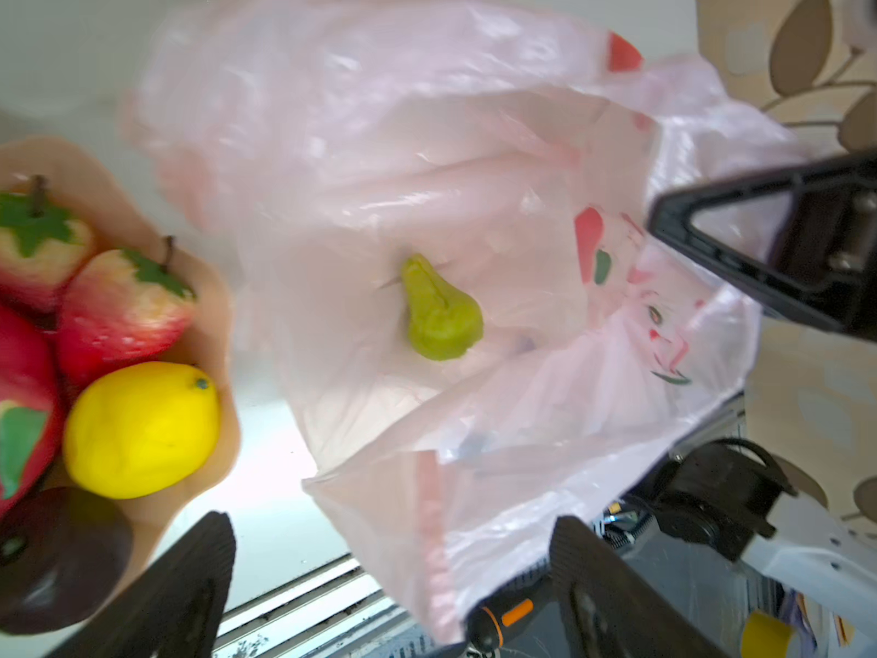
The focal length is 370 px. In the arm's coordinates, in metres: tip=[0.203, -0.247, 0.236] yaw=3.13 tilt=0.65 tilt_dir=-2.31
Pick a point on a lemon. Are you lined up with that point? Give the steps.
Lemon: at (140, 437)
Going straight down, the gripper lands at: (269, 395)
Offset right in the image: about -0.073 m
Offset up in the image: about 0.000 m
Image right, in the arm's axes = (cos(yaw), sin(yaw)) = (cos(3.13), sin(3.13)) = (-1.000, 0.012)
Image up, in the arm's axes = (-sin(yaw), cos(yaw)) = (-0.012, -1.000)
Move = offset right * image right + offset up * image up = -0.073 * (-1.000, 0.012) + 0.000 * (-0.012, -1.000) = (0.073, -0.001) m
Target = tip + move = (0.203, -0.247) + (0.073, -0.001) = (0.276, -0.248) m
Distance to move = sqrt(0.073^2 + (-0.001)^2) = 0.073 m
Lined up (within 0.02 m)? 0.073 >= 0.02, so no
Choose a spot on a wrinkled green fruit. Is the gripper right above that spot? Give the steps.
Wrinkled green fruit: at (444, 311)
Going straight down, the gripper lands at: (269, 395)
Offset right in the image: about 0.124 m
Offset up in the image: about 0.061 m
Image right, in the arm's axes = (cos(yaw), sin(yaw)) = (cos(3.13), sin(3.13)) = (-1.000, 0.012)
Image up, in the arm's axes = (-sin(yaw), cos(yaw)) = (-0.012, -1.000)
Move = offset right * image right + offset up * image up = 0.124 * (-1.000, 0.012) + 0.061 * (-0.012, -1.000) = (-0.125, -0.060) m
Target = tip + move = (0.203, -0.247) + (-0.125, -0.060) = (0.078, -0.307) m
Distance to move = sqrt((-0.125)^2 + (-0.060)^2) = 0.139 m
Lined up (within 0.02 m)? 0.139 >= 0.02, so no
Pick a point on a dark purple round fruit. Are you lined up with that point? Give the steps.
Dark purple round fruit: at (52, 565)
Going straight down, the gripper lands at: (269, 395)
Offset right in the image: about -0.107 m
Offset up in the image: about -0.050 m
Image right, in the arm's axes = (cos(yaw), sin(yaw)) = (cos(3.13), sin(3.13)) = (-1.000, 0.012)
Image up, in the arm's axes = (-sin(yaw), cos(yaw)) = (-0.012, -1.000)
Move = offset right * image right + offset up * image up = -0.107 * (-1.000, 0.012) + (-0.050) * (-0.012, -1.000) = (0.108, 0.049) m
Target = tip + move = (0.203, -0.247) + (0.108, 0.049) = (0.311, -0.198) m
Distance to move = sqrt(0.108^2 + 0.049^2) = 0.119 m
Lined up (within 0.02 m)? 0.119 >= 0.02, so no
